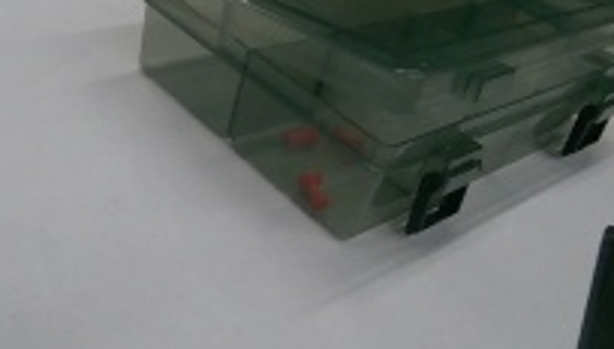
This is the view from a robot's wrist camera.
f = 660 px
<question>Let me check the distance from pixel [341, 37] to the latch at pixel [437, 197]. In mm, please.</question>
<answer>67</answer>
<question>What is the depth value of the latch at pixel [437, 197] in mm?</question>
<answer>243</answer>
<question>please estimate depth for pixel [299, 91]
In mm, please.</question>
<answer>230</answer>
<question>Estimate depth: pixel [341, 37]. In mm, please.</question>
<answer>220</answer>
